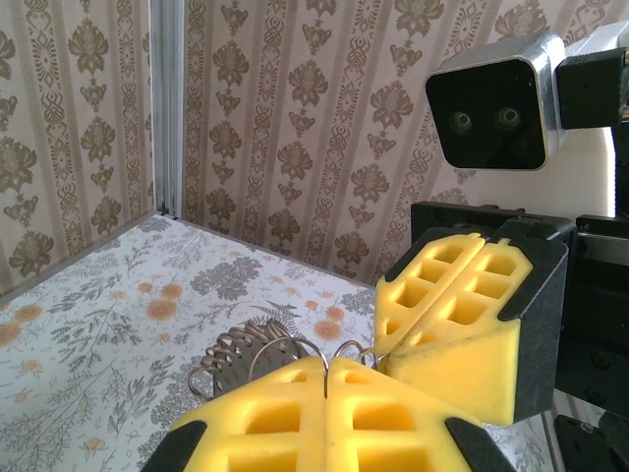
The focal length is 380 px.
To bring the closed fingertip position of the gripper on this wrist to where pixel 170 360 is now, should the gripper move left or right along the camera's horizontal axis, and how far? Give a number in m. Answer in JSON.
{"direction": "left", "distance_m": 0.183}

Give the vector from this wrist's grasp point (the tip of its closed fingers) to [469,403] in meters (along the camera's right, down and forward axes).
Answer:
(0.042, 0.014, 0.016)

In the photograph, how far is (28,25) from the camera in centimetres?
45.1

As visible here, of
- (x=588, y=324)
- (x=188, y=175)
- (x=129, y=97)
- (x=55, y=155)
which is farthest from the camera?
(x=188, y=175)

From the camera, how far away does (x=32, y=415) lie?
1.255 ft

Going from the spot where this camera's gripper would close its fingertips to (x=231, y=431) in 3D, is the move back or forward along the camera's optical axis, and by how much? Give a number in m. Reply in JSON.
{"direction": "back", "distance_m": 0.031}

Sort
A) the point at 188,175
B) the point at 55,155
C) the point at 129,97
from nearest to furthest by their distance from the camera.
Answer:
the point at 55,155, the point at 129,97, the point at 188,175

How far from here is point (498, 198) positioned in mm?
171

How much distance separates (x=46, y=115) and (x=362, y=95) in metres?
0.449

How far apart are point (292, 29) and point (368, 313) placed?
1.520ft

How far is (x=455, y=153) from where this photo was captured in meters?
0.155

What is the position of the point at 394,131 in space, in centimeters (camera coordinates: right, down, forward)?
(12.4, -17.0, 61.6)

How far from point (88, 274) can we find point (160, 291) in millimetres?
112

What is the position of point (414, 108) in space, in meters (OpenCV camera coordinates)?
(0.149, -0.198, 0.592)

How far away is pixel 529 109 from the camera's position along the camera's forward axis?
0.417ft

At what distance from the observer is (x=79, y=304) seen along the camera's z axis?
51.6 centimetres

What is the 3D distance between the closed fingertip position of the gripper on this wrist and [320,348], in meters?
0.456

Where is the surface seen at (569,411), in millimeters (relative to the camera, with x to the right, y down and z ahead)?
(344, 239, 517)

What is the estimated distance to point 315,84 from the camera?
2.036ft

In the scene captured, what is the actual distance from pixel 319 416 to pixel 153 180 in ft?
2.590

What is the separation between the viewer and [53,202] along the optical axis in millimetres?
560

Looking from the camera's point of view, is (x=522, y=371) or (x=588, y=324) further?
(x=588, y=324)

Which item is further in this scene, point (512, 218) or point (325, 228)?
point (325, 228)

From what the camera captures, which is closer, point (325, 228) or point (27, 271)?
point (27, 271)

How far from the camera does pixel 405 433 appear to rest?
60mm

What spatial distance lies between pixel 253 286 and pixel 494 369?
1.758 feet

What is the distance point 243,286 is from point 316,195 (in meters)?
0.218
